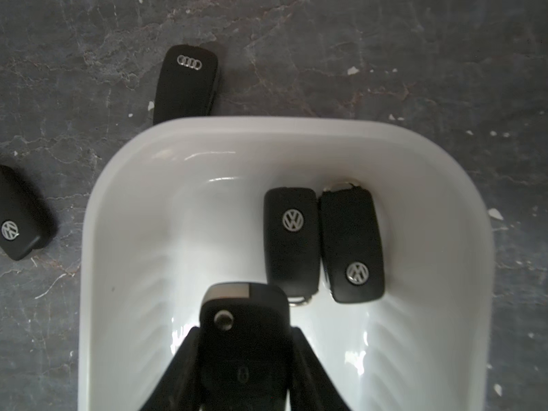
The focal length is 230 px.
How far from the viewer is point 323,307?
0.514 ft

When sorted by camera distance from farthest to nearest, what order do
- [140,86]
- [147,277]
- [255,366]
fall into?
1. [140,86]
2. [147,277]
3. [255,366]

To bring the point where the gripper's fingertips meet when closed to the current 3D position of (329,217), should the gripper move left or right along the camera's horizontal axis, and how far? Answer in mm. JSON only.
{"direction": "right", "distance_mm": 41}

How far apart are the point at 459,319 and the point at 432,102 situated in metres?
0.12

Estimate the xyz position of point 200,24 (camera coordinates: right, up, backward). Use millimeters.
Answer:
(-51, 114, -151)

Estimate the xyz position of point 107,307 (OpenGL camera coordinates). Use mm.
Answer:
(-78, -44, -99)

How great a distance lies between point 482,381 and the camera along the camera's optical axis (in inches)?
3.81

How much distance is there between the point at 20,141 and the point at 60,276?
98mm

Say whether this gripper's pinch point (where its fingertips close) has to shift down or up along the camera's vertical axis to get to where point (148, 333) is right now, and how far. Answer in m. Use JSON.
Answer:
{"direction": "down", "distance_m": 0.025}

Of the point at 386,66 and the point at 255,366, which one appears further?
the point at 386,66

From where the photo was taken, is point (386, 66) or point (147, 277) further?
point (386, 66)

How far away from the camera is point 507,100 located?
0.16 meters

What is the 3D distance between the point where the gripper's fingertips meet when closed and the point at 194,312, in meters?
0.08

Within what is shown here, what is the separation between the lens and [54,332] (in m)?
0.16

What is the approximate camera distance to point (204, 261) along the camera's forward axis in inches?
6.03

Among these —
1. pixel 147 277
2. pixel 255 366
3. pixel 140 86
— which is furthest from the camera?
pixel 140 86

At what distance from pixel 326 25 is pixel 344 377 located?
0.703 ft

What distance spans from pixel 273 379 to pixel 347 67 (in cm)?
16.4

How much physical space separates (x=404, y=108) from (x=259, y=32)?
105 mm

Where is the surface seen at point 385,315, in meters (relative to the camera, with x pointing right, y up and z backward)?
(0.067, -0.063, -0.150)

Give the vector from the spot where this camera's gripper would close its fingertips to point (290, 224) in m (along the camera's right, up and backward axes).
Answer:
(0.019, 0.041, -0.042)

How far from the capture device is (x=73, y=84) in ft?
0.49

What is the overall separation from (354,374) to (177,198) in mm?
158

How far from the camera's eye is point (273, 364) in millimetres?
77

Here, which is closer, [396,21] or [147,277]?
[147,277]

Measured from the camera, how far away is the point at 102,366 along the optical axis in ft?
0.32

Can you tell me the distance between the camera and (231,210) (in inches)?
6.03
